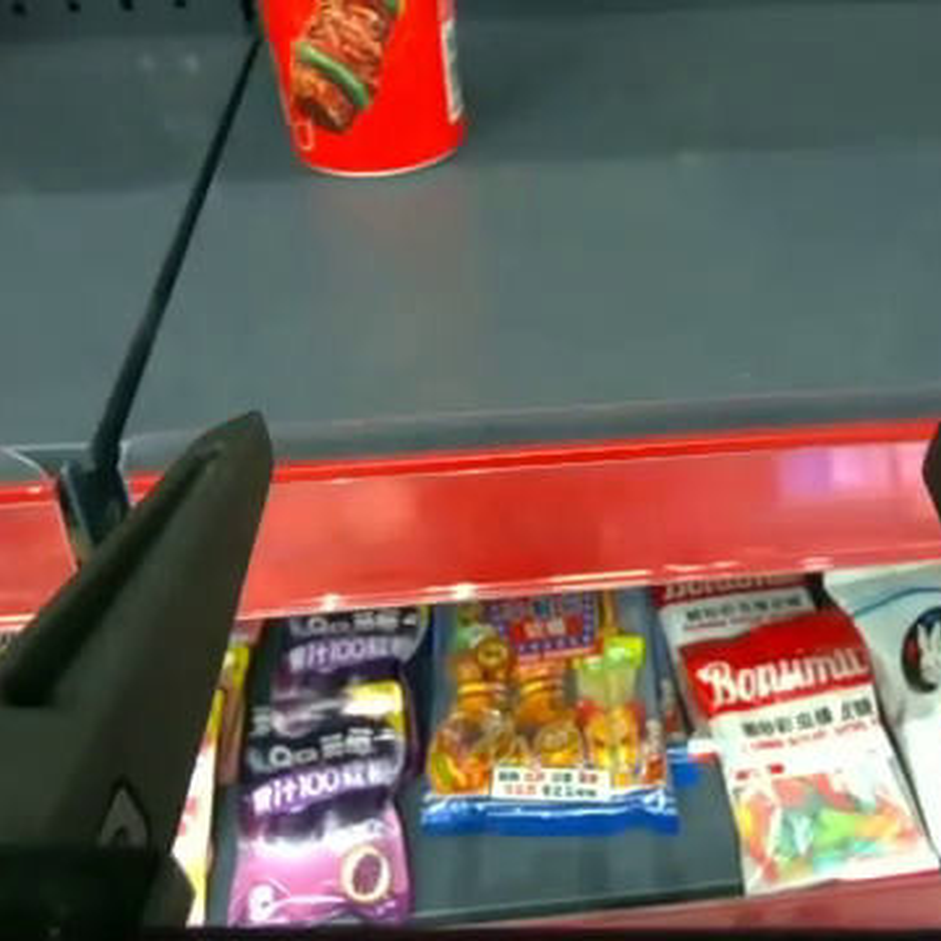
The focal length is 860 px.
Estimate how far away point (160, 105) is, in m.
0.360
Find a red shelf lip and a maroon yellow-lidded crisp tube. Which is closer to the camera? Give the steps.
Red shelf lip: pixel (584, 513), depth ≈ 22.4 cm
Maroon yellow-lidded crisp tube: pixel (364, 50), depth ≈ 28.5 cm
Depths: 22.4 < 28.5
Answer: red shelf lip
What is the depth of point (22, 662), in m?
0.080
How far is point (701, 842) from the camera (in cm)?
54.5
